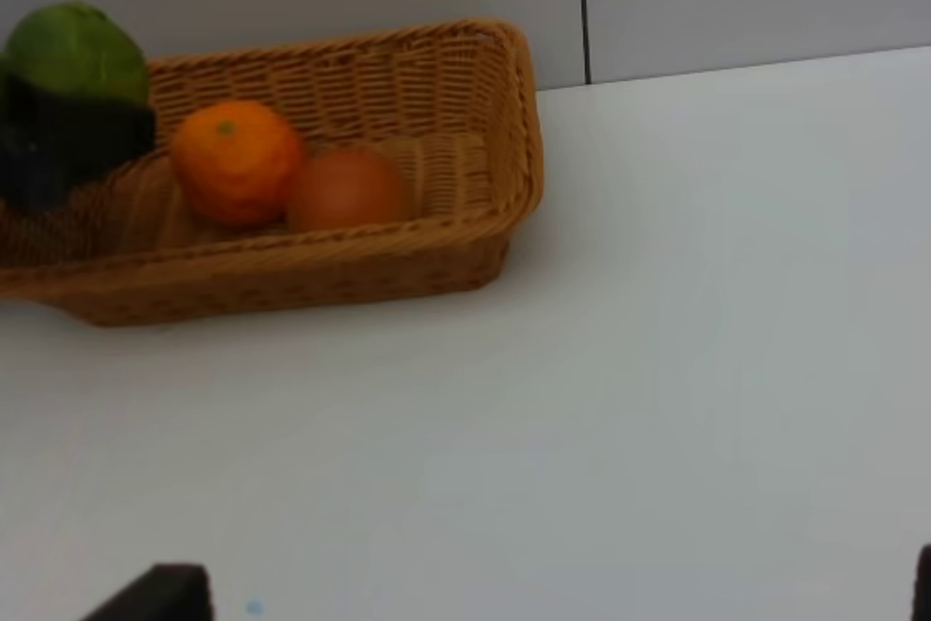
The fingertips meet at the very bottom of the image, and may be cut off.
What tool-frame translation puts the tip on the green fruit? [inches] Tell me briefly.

Shift 8.0 in left, 1.0 in up and 14.4 in forward.

